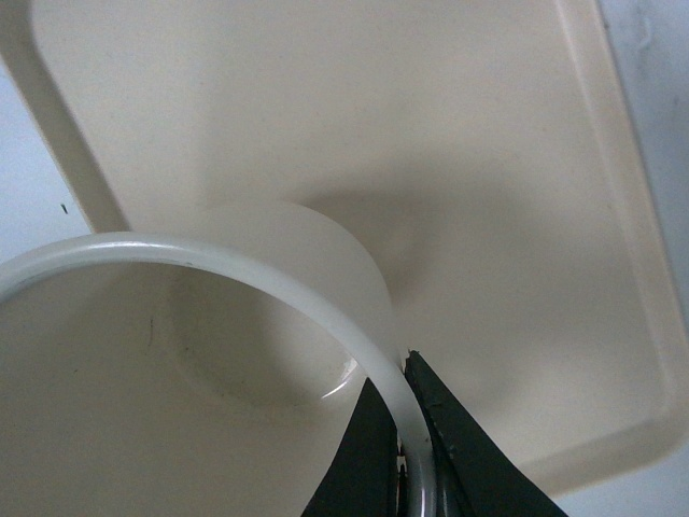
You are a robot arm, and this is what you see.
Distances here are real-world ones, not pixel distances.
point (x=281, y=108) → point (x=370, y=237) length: 65 mm
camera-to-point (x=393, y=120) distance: 177 mm
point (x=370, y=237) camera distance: 185 mm
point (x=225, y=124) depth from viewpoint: 178 mm
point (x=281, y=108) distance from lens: 177 mm
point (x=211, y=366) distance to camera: 172 mm
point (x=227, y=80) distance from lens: 175 mm
